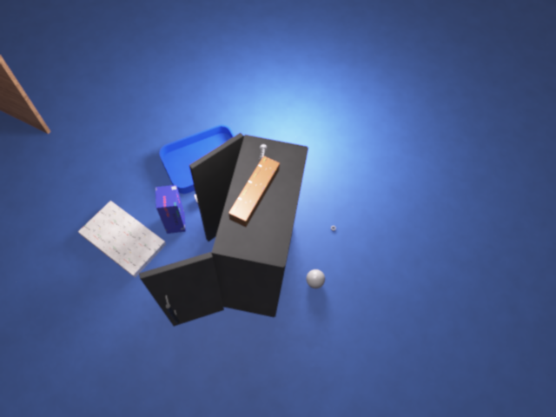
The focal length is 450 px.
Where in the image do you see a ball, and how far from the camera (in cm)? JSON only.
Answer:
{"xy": [315, 279], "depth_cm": 146.2}

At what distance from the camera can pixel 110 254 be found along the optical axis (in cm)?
149.8

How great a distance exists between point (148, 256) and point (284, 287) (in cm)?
46.4

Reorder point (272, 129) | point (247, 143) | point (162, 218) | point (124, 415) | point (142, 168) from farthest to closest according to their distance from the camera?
1. point (272, 129)
2. point (142, 168)
3. point (162, 218)
4. point (124, 415)
5. point (247, 143)

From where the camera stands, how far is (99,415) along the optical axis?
4.287 ft

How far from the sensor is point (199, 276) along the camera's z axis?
111.6cm

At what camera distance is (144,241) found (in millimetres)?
1526

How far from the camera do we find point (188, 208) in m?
1.622

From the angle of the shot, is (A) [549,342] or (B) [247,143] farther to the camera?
(A) [549,342]

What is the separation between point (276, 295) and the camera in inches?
48.79

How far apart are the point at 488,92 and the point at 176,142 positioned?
1329 mm

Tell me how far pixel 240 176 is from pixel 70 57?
1.236 m

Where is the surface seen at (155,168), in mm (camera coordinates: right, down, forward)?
(-455, -151, 1690)

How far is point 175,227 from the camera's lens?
153.6 cm

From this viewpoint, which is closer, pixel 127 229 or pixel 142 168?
pixel 127 229

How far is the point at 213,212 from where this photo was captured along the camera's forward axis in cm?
141.3

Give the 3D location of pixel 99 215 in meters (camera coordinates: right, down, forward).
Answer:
(-0.615, 0.022, 1.561)

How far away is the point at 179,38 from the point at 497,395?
182.6cm

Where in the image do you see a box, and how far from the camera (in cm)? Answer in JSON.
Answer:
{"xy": [170, 208], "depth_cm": 141.5}
